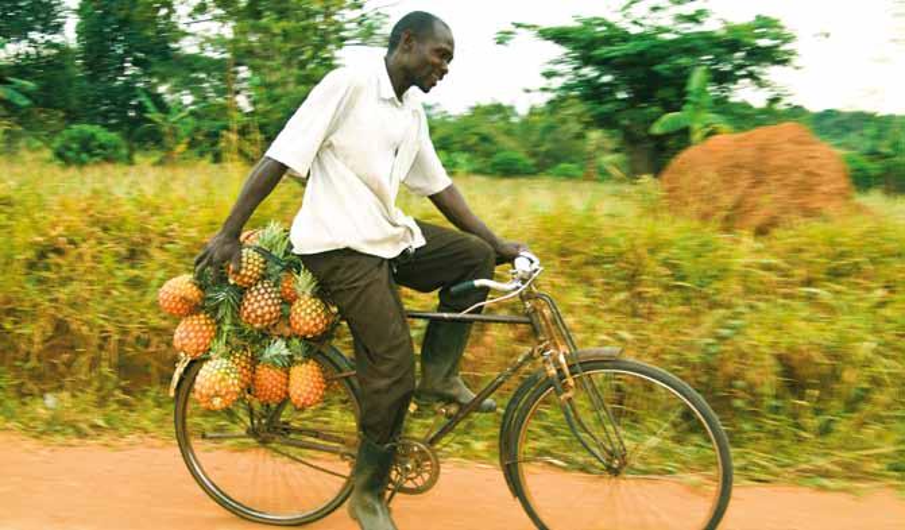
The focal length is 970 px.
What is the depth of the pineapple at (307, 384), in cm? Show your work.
Edges: (307, 359), (307, 408)
True size ≈ 19.2 cm
Size in the image = 408 - 359 = 49 px
Distance from the camera = focal length × true size / size in the image = 970 × 19.2 / 49 = 380.1 cm
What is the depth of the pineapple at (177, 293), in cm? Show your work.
Edges: (161, 308), (198, 285)
True size ≈ 17.3 cm
Size in the image = √((198 - 161)² + (308 - 285)²) = 44 px
Distance from the camera = focal length × true size / size in the image = 970 × 17.3 / 44 = 381.4 cm
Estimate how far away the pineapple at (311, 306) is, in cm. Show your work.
Edges: (308, 270), (298, 336)
True size ≈ 25.6 cm
Size in the image = √((308 - 298)² + (336 - 270)²) = 67 px
Distance from the camera = focal length × true size / size in the image = 970 × 25.6 / 67 = 370.6 cm
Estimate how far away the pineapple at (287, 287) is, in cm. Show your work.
Edges: (286, 272), (289, 303)
True size ≈ 12.2 cm
Size in the image = √((289 - 286)² + (303 - 272)²) = 31 px
Distance from the camera = focal length × true size / size in the image = 970 × 12.2 / 31 = 381.7 cm
